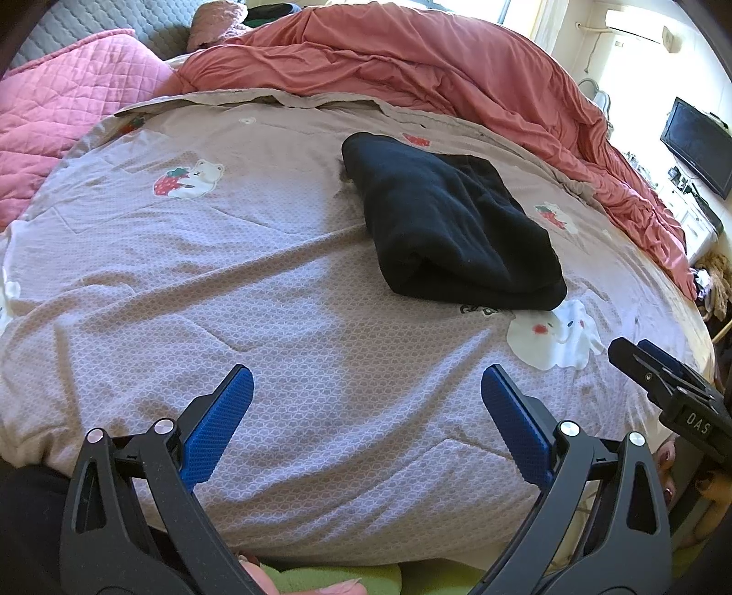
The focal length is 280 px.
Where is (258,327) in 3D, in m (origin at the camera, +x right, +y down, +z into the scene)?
(-0.067, 0.022, 0.167)

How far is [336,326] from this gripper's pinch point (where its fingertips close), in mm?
53

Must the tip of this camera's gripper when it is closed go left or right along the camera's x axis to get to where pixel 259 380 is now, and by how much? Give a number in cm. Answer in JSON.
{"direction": "left", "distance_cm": 5.9}

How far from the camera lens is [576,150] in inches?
27.01

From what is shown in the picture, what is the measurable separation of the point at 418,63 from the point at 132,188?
67.2cm

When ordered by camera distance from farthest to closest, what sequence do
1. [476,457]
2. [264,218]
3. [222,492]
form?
[264,218] > [476,457] > [222,492]

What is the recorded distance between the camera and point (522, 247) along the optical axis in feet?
0.717

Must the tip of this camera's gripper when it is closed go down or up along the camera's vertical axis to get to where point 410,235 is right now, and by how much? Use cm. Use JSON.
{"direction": "up", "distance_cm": 7.0}

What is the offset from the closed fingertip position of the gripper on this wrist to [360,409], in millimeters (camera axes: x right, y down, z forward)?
(-2, 29, 14)

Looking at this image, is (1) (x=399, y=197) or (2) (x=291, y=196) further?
(2) (x=291, y=196)

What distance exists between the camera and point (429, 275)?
197mm

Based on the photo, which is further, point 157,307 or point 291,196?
point 291,196

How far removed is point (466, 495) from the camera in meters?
0.123

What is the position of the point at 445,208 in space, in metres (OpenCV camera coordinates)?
(0.063, -0.066, 0.209)

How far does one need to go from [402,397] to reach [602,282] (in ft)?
1.236

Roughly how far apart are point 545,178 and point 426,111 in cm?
35.2

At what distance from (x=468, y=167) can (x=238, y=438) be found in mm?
361

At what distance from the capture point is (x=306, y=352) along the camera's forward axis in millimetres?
163

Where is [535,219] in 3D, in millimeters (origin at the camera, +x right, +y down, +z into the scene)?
(274, -116, 384)

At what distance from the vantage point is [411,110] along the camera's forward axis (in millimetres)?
560

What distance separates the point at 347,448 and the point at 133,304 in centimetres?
16.8

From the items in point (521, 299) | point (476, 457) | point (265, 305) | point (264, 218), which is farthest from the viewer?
point (264, 218)

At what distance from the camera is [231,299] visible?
17.5 cm

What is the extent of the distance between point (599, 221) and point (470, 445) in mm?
679

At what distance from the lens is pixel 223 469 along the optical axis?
0.107 meters

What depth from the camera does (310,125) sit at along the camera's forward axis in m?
0.427

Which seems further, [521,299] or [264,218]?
[264,218]
